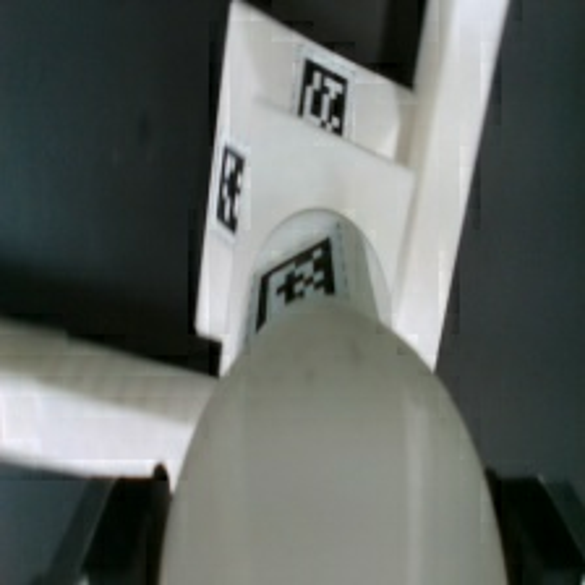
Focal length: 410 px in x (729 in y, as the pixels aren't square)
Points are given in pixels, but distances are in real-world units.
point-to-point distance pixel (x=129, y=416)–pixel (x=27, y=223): 2.9 inches.
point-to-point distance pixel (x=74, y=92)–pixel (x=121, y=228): 1.5 inches.
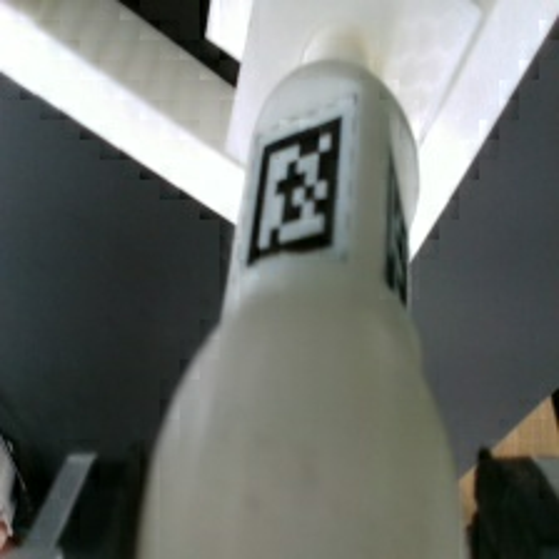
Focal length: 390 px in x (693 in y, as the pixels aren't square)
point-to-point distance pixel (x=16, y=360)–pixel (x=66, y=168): 6.2 inches.
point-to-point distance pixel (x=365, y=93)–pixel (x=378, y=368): 1.8 inches.
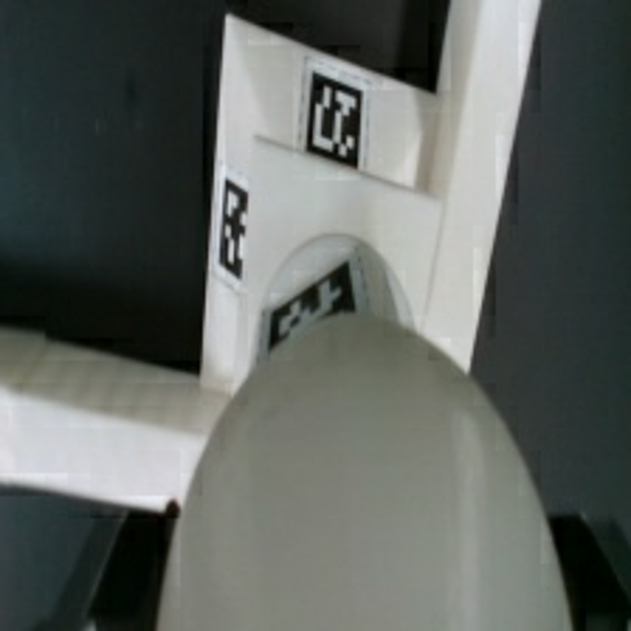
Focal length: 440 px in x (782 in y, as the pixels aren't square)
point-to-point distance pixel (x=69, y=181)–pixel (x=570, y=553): 7.3 inches.
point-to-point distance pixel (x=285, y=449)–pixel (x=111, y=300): 5.9 inches.
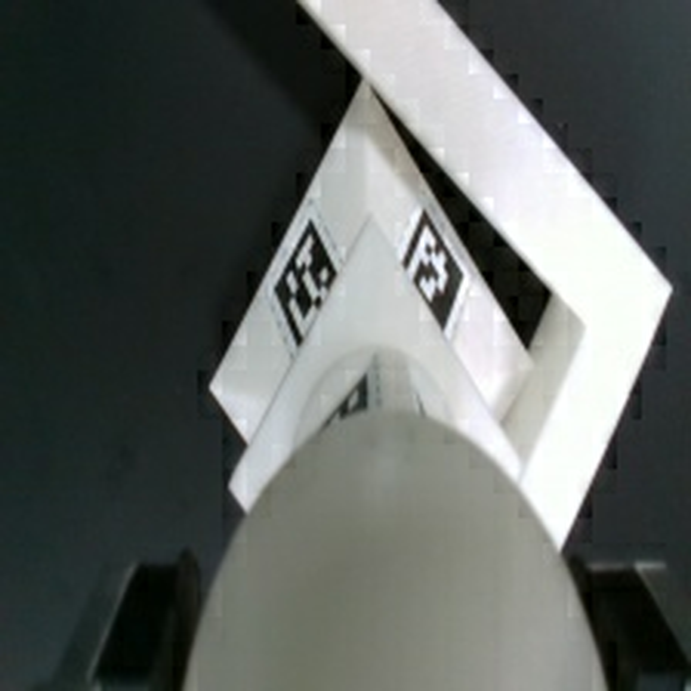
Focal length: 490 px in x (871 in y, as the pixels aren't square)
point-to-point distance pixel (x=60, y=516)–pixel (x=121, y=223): 3.0 inches.
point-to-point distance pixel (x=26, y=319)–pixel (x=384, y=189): 5.6 inches.
